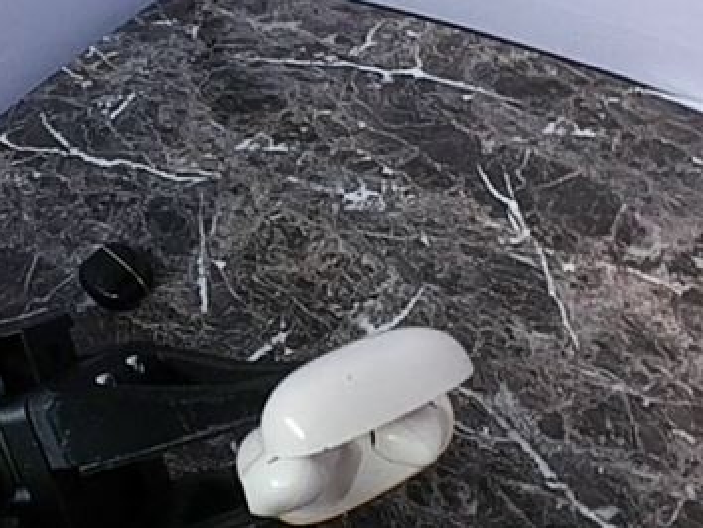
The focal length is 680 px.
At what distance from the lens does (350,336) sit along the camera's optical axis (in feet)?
1.386

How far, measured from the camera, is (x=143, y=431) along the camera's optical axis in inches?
6.12

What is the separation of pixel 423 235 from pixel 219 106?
0.779ft

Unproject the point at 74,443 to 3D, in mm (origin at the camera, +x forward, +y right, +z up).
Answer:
(151, -66, -44)

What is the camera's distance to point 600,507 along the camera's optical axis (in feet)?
1.107

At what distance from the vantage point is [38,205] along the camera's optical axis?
1.735 feet

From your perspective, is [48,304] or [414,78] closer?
[48,304]

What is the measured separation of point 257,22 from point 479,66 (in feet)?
0.796

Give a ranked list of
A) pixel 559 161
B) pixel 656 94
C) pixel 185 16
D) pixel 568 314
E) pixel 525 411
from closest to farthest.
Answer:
1. pixel 525 411
2. pixel 568 314
3. pixel 559 161
4. pixel 656 94
5. pixel 185 16

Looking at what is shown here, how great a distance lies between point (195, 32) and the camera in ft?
2.240

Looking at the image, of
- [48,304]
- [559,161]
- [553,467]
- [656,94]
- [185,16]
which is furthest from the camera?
[185,16]

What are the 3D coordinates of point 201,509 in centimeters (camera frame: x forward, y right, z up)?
(18.2, -4.1, -7.0)

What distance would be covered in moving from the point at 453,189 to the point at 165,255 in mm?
215

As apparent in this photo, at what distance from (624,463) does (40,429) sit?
1.026 ft

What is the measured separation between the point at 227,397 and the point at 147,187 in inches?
15.75

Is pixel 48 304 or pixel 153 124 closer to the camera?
pixel 48 304

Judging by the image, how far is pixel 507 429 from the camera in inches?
14.66

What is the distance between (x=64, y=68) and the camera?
2.199ft

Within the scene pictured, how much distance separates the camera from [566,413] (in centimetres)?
37.5

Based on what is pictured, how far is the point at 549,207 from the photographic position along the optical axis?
0.476 meters

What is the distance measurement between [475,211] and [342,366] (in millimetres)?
356

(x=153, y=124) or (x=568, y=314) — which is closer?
(x=568, y=314)

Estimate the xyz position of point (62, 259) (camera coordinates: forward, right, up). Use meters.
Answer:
(0.487, -0.220, 0.003)
